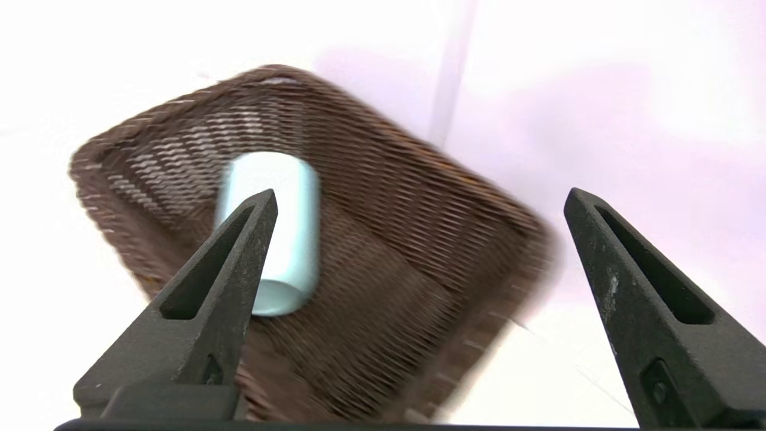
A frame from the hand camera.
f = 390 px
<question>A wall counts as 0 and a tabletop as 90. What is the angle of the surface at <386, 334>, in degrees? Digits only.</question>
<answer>88</answer>
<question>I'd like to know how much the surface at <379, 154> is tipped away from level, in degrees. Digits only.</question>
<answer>79</answer>
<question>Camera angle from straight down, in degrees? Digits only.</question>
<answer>43</answer>
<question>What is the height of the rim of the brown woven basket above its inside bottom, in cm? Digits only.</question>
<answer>10.4</answer>
